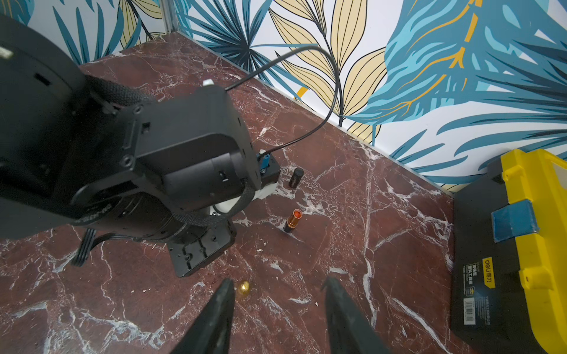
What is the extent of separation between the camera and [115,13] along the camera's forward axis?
0.567 m

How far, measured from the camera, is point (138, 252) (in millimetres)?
314

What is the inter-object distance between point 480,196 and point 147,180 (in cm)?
60.5

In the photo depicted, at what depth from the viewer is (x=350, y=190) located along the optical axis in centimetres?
46.9

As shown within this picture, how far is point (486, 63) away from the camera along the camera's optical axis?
14.94 inches

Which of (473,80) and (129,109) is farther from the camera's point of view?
(473,80)

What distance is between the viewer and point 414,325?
342 millimetres

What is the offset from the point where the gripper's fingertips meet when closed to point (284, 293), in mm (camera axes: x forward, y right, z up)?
(231, 9, -132)

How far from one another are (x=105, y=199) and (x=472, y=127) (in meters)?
0.645

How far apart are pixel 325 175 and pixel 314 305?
0.254 meters

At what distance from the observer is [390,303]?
35.3 cm

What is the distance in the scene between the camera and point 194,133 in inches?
4.02

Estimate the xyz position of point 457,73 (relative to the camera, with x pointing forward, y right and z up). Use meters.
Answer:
(0.408, 0.369, 0.194)

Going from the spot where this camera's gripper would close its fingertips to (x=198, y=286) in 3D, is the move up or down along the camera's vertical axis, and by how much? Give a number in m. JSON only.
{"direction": "down", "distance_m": 0.111}

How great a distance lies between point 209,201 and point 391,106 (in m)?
0.538

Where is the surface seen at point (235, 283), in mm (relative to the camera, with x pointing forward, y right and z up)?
(320, -69, -163)

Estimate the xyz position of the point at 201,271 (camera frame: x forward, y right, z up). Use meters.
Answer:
(0.319, -0.123, -0.144)

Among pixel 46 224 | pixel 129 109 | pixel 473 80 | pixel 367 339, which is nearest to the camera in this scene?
pixel 367 339

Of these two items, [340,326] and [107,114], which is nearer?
[340,326]

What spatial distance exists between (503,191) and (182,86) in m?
0.752

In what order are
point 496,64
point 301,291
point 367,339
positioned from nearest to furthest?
point 367,339 → point 301,291 → point 496,64

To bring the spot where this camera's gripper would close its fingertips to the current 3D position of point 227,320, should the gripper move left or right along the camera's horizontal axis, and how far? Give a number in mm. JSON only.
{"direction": "left", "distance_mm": 22}

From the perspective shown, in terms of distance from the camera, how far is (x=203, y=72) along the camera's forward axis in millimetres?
586

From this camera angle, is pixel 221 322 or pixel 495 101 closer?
pixel 221 322

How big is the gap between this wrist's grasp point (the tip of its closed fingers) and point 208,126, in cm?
8.3

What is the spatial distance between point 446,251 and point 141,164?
1.884 ft

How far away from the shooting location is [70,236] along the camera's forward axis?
30.6cm
